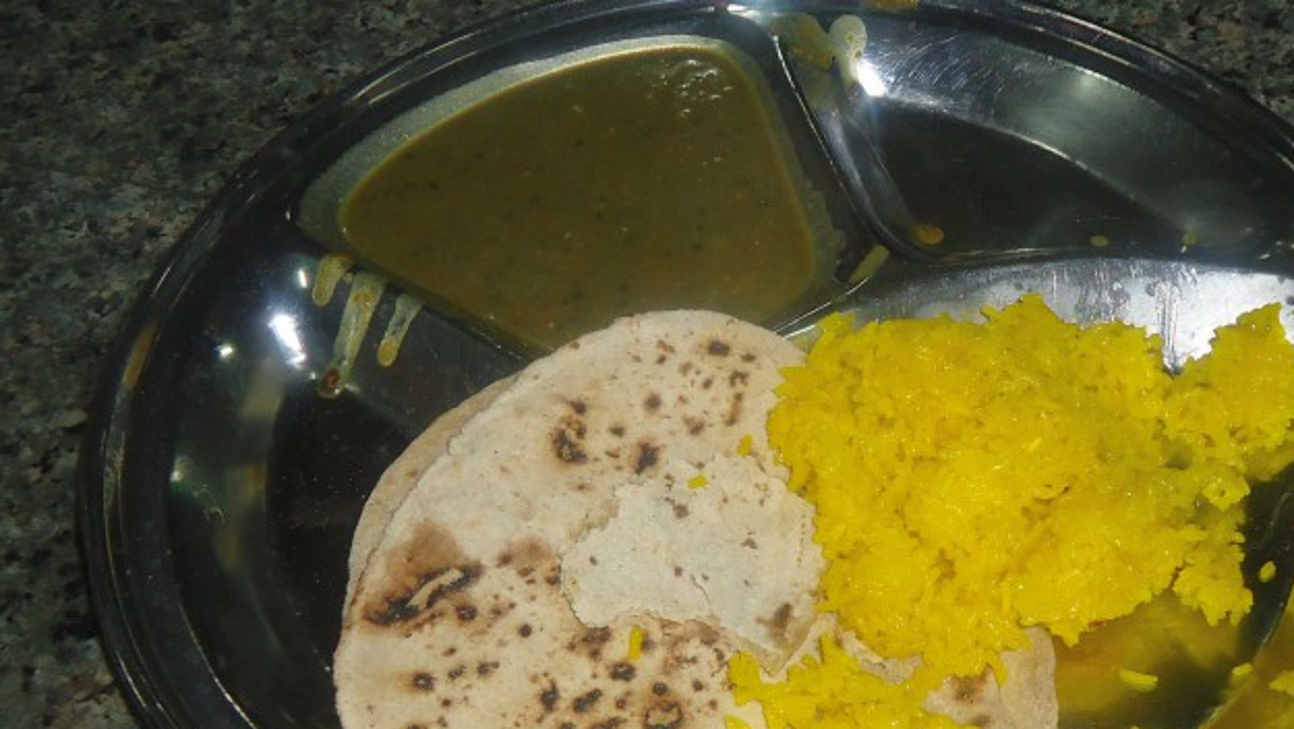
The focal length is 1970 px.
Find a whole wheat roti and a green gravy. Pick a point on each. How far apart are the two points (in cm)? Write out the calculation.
Whole wheat roti: pixel (618, 611), depth: about 41.0 cm
Green gravy: pixel (595, 199), depth: about 46.8 cm
Offset in the image plane: about 9.5 cm
Depth offset = 46.8 - 41.0 = 5.8 cm
Total distance = sqrt(offset in the image plane^2 + depth offset^2) = sqrt(9.5^2 + 5.8^2) = 11.1 cm
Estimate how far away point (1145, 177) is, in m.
0.46
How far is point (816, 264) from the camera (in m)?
0.46
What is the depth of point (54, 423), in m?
0.47
